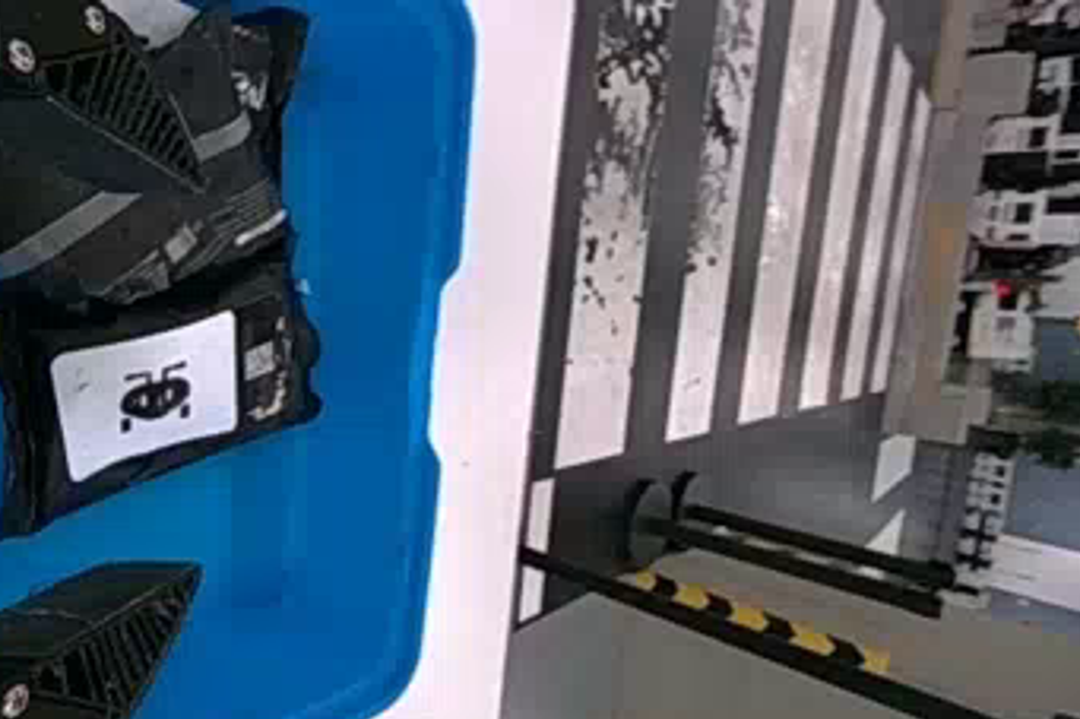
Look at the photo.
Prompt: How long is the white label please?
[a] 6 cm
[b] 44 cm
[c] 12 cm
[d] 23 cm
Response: [a] 6 cm

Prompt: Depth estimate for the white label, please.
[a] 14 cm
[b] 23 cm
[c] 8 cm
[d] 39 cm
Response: [b] 23 cm

